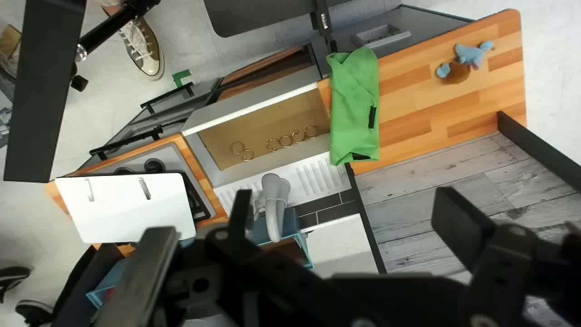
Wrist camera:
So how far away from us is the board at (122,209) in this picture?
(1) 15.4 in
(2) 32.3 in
(2) 32.3 in
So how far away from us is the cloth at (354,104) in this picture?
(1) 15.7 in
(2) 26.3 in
(2) 26.3 in
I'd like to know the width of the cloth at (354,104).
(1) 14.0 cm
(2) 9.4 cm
(2) 9.4 cm
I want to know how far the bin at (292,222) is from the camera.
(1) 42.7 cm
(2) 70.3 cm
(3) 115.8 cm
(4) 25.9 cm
(2) 70.3 cm
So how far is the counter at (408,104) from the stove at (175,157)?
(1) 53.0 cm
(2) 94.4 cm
(1) 53.0 cm
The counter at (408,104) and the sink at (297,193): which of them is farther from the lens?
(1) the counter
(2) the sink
(2) the sink
